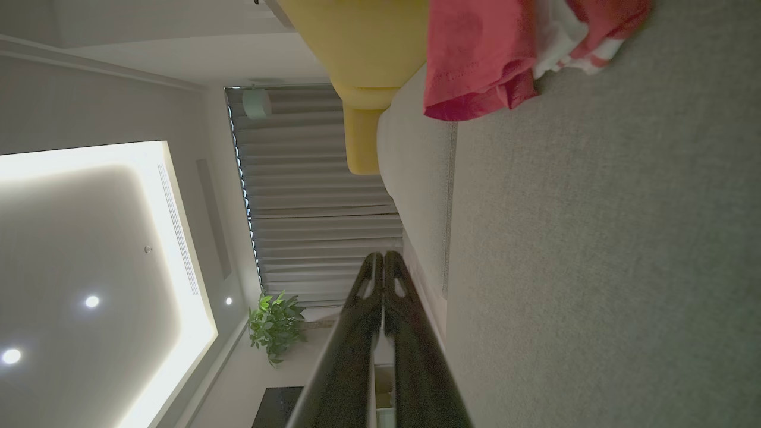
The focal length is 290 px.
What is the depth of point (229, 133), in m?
3.381
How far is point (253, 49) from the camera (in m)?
1.761
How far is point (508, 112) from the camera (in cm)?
22.0
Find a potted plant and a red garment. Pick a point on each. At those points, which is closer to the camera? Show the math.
Potted plant: pixel (276, 320), depth ~ 334.8 cm
Red garment: pixel (482, 43), depth ~ 16.6 cm
Compare the depths: 16.6 < 334.8
Answer: red garment
